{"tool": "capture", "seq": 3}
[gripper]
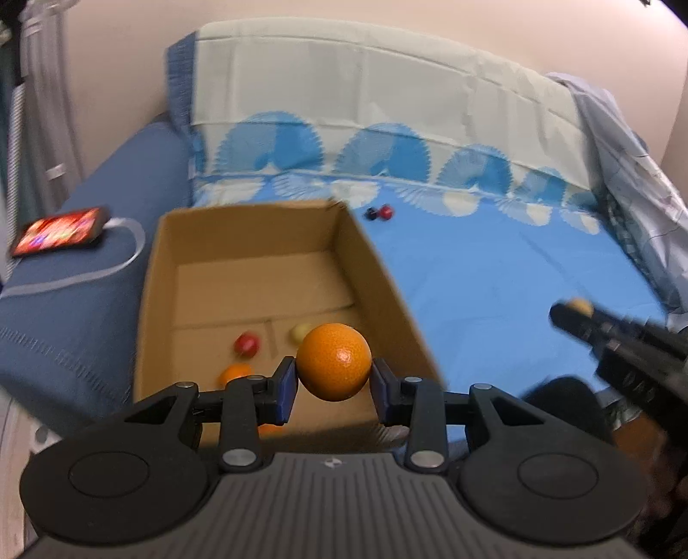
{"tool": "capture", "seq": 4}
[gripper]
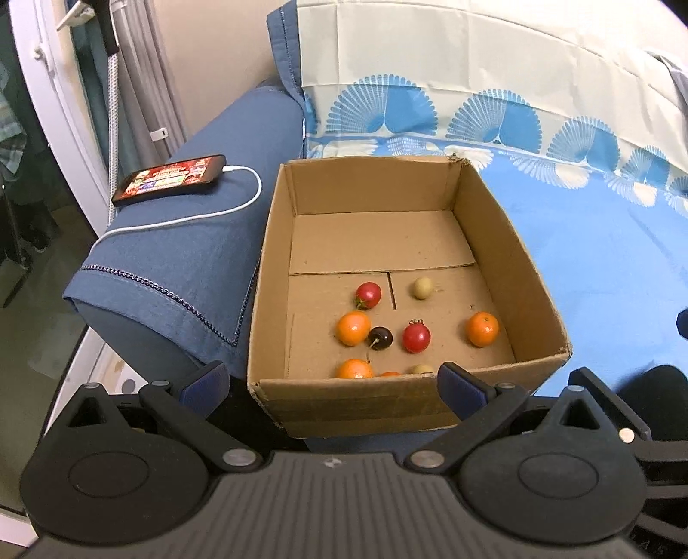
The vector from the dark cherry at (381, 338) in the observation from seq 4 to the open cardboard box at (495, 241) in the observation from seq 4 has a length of 7.7 inches.
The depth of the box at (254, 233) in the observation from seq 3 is 19.3 inches.
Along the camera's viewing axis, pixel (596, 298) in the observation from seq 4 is 15.7 inches out.
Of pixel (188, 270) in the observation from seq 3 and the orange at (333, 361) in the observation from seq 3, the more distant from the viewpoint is pixel (188, 270) in the observation from seq 3.
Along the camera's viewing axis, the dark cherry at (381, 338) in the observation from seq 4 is 13.5 inches out.
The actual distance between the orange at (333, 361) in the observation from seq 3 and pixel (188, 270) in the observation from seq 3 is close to 16.6 inches.
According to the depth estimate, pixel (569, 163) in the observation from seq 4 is 26.2 inches from the camera.
